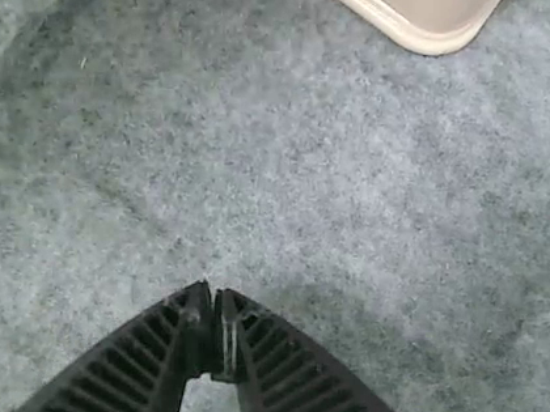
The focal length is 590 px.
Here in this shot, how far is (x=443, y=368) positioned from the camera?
6.32 inches

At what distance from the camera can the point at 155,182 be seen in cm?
16.5

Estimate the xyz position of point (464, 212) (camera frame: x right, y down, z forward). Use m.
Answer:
(0.056, 0.002, 0.177)

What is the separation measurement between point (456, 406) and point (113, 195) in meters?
0.108

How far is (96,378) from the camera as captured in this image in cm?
9.7

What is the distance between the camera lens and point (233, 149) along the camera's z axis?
17.2cm

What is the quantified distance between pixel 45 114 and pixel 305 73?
7.8 cm

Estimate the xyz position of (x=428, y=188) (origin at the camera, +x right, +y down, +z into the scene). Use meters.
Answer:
(0.046, -0.005, 0.178)

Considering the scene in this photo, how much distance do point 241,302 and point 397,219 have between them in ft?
0.218

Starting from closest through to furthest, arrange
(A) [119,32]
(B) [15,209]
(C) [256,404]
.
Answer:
(C) [256,404]
(B) [15,209]
(A) [119,32]

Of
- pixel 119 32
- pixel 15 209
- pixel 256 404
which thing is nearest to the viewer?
pixel 256 404

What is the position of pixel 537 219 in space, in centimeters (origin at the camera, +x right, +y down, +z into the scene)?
(7.8, 0.4, 17.9)

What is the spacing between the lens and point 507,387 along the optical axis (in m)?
0.161

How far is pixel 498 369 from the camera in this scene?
0.163 m

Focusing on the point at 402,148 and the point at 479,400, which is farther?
the point at 402,148

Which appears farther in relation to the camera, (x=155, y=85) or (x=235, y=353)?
(x=155, y=85)

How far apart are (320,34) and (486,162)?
0.213 ft

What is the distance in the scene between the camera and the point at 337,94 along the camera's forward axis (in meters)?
0.182

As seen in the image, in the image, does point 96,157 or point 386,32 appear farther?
point 386,32

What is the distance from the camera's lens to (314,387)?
99mm

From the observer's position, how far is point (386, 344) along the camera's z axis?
0.161 meters

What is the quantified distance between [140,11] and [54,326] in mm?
97
